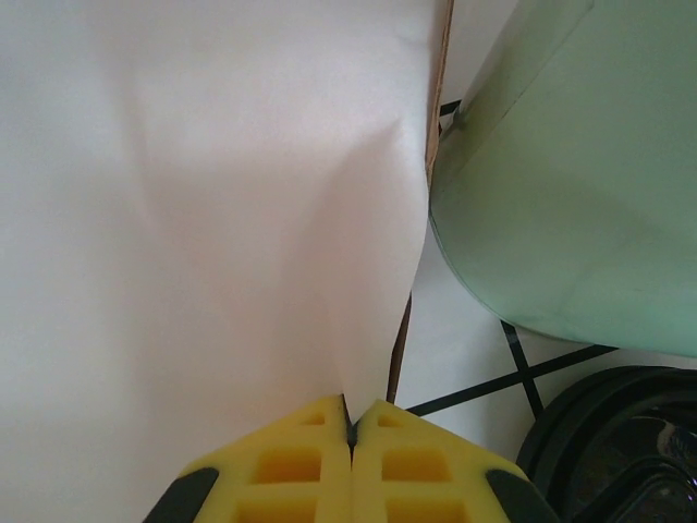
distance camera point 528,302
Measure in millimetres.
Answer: approx. 112 mm
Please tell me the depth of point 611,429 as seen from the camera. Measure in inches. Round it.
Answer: approx. 4 in
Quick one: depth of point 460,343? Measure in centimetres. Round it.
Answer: approx. 15 cm
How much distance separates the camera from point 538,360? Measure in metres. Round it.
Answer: approx. 0.15 m
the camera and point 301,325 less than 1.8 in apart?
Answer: no
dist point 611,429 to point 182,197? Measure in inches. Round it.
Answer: approx. 5 in
